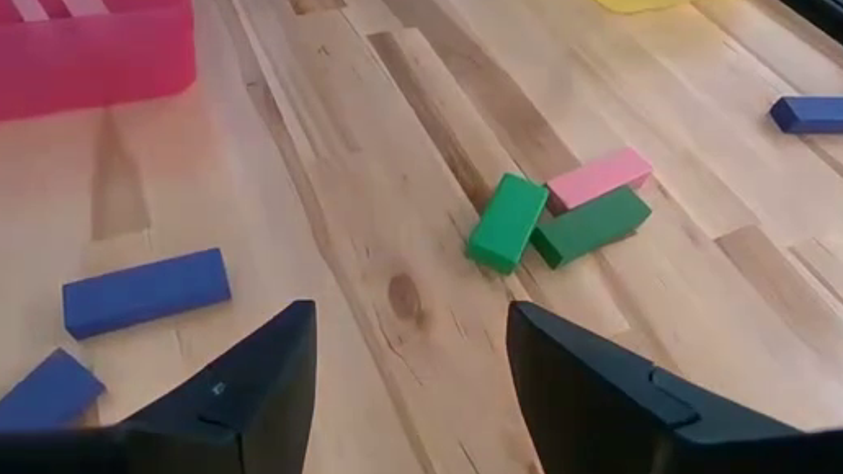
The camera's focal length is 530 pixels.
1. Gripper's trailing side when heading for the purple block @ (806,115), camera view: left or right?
left
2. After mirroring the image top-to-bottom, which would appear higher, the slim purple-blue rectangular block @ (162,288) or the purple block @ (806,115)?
the slim purple-blue rectangular block
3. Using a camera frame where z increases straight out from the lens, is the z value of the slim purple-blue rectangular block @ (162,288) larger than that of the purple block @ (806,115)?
no
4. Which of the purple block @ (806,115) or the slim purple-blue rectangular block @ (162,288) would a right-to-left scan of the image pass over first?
the purple block
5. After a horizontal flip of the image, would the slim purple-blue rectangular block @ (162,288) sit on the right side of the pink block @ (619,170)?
yes
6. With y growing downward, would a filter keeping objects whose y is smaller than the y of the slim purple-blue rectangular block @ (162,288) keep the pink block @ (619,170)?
yes
